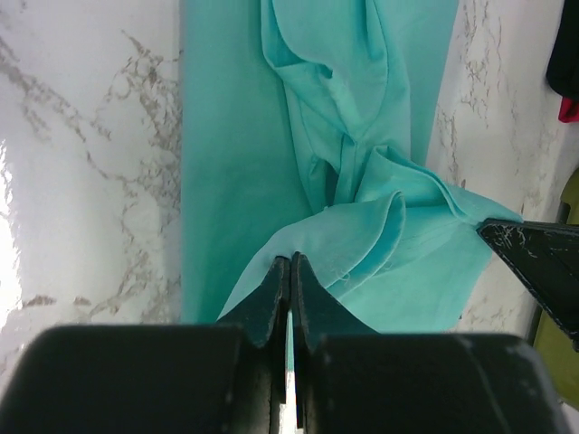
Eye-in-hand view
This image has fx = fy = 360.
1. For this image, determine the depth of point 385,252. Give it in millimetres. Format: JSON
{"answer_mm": 195}
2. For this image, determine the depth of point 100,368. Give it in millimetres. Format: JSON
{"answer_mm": 31}
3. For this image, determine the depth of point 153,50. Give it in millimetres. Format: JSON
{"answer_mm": 189}
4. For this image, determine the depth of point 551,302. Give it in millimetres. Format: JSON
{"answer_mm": 217}
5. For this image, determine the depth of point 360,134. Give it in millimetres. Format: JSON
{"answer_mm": 229}
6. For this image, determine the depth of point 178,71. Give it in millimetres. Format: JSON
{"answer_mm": 198}
